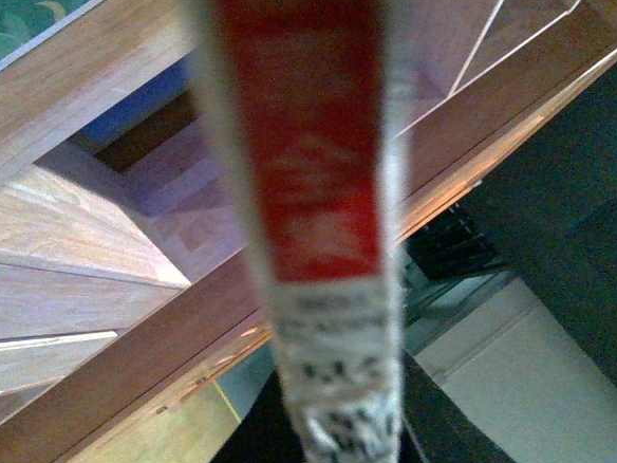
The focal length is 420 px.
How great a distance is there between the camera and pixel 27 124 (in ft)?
0.855

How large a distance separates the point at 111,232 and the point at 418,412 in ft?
2.029

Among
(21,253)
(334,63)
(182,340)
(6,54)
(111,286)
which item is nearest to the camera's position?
(334,63)

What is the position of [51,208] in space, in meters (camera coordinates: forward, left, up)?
(0.479, 0.298, 0.026)

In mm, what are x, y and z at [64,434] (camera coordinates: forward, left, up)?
(903, 536, -448)

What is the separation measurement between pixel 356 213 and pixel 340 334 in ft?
0.064

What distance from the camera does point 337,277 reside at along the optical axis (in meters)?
0.068

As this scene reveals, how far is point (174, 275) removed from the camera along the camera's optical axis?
0.762 m

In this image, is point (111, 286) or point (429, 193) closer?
point (111, 286)

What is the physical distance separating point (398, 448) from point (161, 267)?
0.701 metres

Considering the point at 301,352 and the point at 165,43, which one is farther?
the point at 165,43

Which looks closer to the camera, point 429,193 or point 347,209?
point 347,209

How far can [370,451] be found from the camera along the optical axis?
0.067 metres

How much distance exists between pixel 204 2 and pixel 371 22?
2.5cm

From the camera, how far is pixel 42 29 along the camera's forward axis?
0.862ft

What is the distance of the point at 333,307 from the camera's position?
6.7 centimetres

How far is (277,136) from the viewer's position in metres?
0.066

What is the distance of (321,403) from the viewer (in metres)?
0.066

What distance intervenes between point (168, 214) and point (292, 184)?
2.716ft

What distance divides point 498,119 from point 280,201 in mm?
1057

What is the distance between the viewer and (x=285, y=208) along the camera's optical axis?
6.7cm

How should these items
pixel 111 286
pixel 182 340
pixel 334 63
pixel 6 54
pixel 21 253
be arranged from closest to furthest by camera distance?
pixel 334 63
pixel 6 54
pixel 21 253
pixel 111 286
pixel 182 340

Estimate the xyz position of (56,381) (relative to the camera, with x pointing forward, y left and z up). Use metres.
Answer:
(0.803, 0.492, -0.292)
